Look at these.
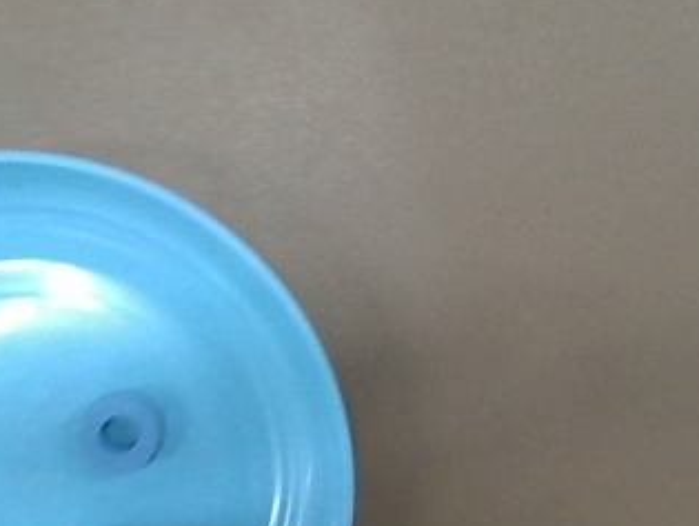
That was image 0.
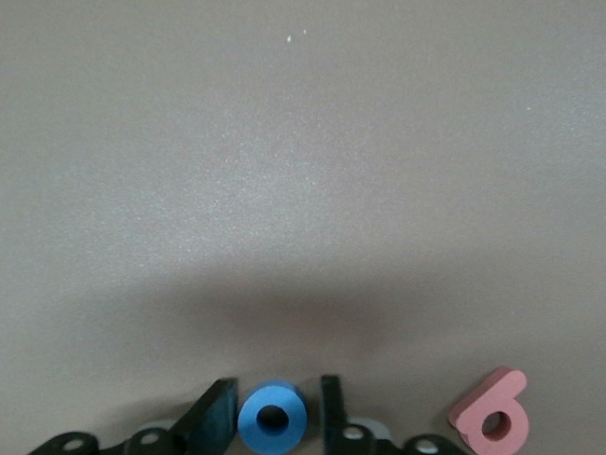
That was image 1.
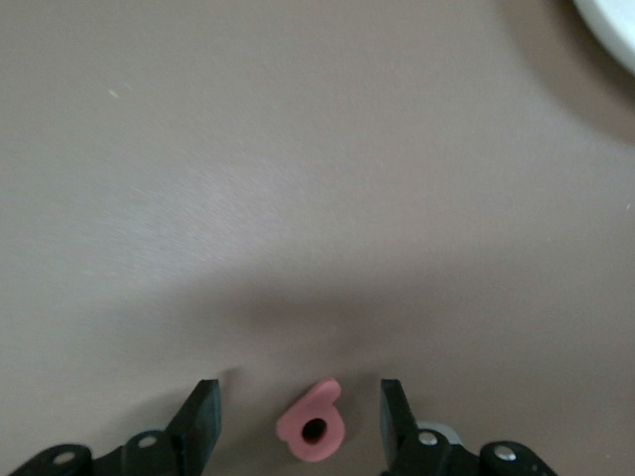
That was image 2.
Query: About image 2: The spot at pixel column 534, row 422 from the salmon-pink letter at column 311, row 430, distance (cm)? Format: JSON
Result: {"answer_cm": 10.8}
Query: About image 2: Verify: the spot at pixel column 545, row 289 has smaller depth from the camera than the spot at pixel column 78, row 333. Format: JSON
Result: {"answer": false}
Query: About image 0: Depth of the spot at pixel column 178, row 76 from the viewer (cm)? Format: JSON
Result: {"answer_cm": 26.9}
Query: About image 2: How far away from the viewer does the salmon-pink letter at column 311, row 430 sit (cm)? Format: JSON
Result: {"answer_cm": 17.6}
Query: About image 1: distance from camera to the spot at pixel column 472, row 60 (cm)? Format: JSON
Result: {"answer_cm": 16.9}
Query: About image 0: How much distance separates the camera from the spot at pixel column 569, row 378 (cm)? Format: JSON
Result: {"answer_cm": 29.3}
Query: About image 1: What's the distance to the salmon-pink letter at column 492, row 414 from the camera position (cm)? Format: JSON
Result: {"answer_cm": 15.9}
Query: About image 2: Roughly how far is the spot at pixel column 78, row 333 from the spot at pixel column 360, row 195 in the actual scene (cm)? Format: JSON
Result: {"answer_cm": 13.4}
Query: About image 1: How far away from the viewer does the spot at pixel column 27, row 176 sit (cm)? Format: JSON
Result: {"answer_cm": 15.1}
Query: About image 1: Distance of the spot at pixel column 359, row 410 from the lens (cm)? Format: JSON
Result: {"answer_cm": 15.6}
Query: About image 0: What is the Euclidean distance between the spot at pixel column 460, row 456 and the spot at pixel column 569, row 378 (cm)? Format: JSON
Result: {"answer_cm": 4.4}
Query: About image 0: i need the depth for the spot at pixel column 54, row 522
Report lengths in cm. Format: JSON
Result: {"answer_cm": 25.1}
